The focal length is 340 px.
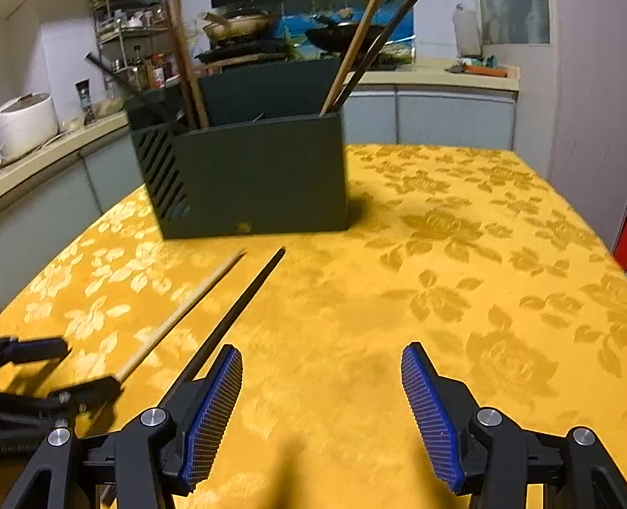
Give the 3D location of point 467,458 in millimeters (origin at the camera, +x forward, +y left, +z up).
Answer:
(64, -36, -48)

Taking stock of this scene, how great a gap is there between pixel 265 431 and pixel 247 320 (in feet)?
0.301

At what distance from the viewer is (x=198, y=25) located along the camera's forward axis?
4.525ft

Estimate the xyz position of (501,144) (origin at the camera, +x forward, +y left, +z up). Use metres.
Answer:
(0.940, -0.601, 0.362)

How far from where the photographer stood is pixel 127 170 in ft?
3.121

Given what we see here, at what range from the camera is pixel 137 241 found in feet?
1.211

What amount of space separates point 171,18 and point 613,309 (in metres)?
0.482

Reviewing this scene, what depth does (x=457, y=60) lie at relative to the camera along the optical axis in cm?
124.0

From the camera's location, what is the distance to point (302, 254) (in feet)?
1.001

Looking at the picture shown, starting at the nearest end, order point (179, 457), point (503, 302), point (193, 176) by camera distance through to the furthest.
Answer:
point (179, 457)
point (503, 302)
point (193, 176)

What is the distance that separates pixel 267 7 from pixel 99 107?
881 mm

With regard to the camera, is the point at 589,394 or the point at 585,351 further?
the point at 585,351

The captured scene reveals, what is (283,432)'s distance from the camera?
0.534 ft

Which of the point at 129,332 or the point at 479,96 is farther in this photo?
the point at 479,96

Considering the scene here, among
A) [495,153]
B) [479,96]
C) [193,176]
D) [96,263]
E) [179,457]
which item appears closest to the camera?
[179,457]

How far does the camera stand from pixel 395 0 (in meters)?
1.176

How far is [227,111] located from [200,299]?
187mm

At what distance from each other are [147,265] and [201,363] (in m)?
0.161

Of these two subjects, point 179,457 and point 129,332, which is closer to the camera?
point 179,457

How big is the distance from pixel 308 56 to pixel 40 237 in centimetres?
133.7

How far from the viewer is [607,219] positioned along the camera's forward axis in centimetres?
70.3

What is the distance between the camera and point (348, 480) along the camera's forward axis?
0.445 ft

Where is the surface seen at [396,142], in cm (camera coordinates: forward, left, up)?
(102.8, -26.2, 36.1)
